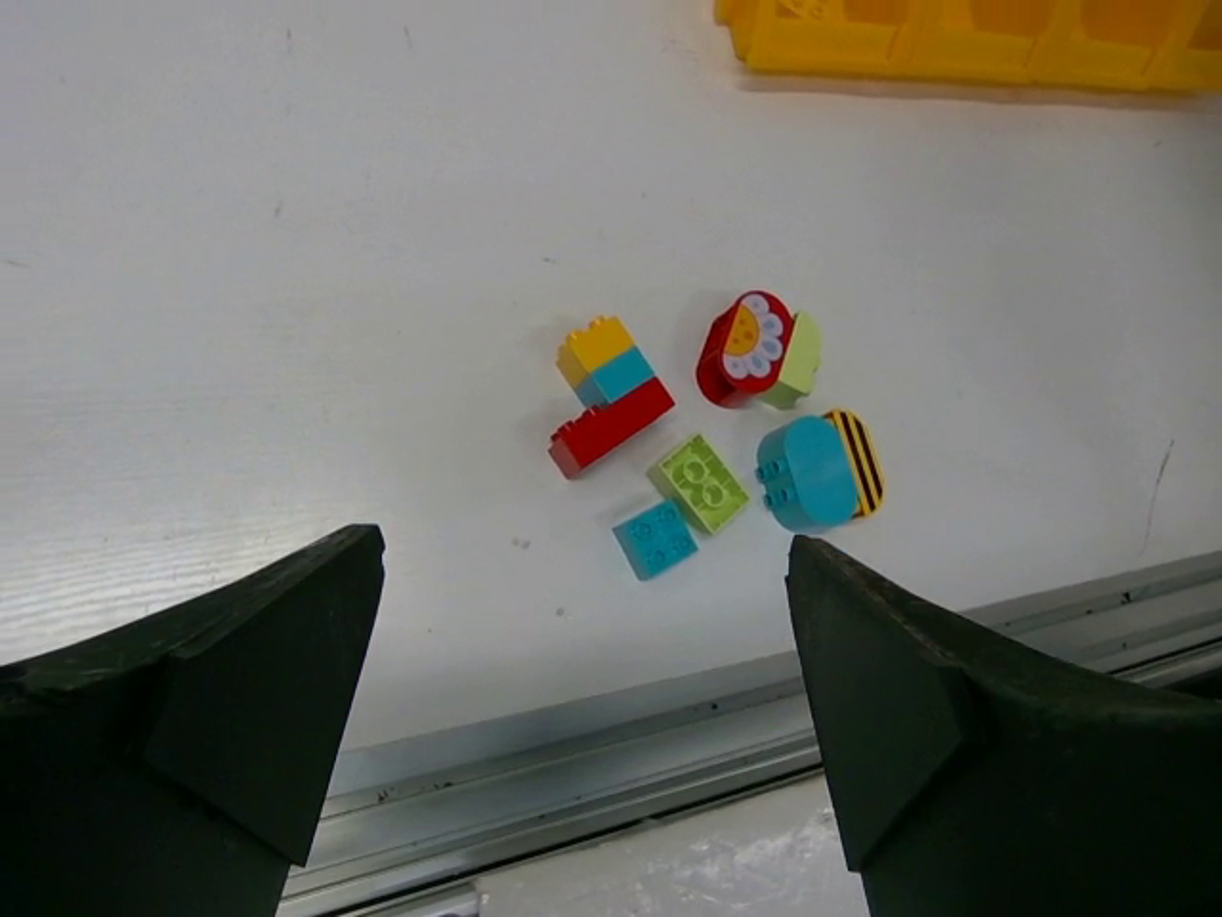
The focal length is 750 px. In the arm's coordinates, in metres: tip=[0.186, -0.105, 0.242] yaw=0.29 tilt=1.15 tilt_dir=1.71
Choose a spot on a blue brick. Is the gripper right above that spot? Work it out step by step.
Blue brick: at (655, 539)
Spot straight below the gripper: (447, 609)
Error right in the picture ≈ 0.103 m
Error up in the picture ≈ 0.036 m
Picture right, in the arm's axes = (cos(yaw), sin(yaw)) = (cos(0.29), sin(0.29)) = (0.958, 0.286)
Picture up, in the arm's axes = (-sin(yaw), cos(yaw)) = (-0.286, 0.958)
Move = error right × picture right + error up × picture up = 0.103 × (0.958, 0.286) + 0.036 × (-0.286, 0.958) = (0.088, 0.064) m
Goal = tip + move = (0.186, -0.105) + (0.088, 0.064) = (0.274, -0.041) m
Length of the move = √(0.088² + 0.064²) = 0.109 m
Lined up (within 0.02 m)? 0.109 ≥ 0.02, so no
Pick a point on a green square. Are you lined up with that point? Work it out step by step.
Green square: at (694, 476)
Spot straight below the gripper: (447, 609)
Error right in the picture ≈ 0.126 m
Error up in the picture ≈ 0.072 m
Picture right, in the arm's axes = (cos(yaw), sin(yaw)) = (cos(0.29), sin(0.29)) = (0.958, 0.286)
Picture up, in the arm's axes = (-sin(yaw), cos(yaw)) = (-0.286, 0.958)
Move = error right × picture right + error up × picture up = 0.126 × (0.958, 0.286) + 0.072 × (-0.286, 0.958) = (0.100, 0.105) m
Goal = tip + move = (0.186, -0.105) + (0.100, 0.105) = (0.286, 0.000) m
Length of the move = √(0.100² + 0.105²) = 0.145 m
Lined up (within 0.02 m)? 0.145 ≥ 0.02, so no
